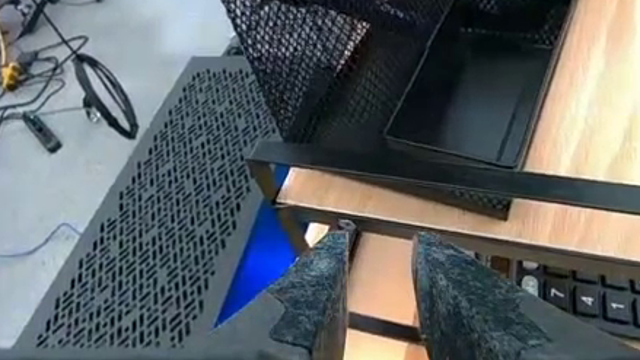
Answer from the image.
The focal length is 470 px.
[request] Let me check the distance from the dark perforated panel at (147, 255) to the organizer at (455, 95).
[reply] Roughly 48.8 cm.
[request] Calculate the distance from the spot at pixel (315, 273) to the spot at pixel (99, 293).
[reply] Roughly 56.7 cm.
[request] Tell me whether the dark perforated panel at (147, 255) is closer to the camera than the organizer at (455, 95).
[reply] No.
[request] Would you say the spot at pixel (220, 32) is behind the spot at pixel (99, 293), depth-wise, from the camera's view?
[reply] Yes.
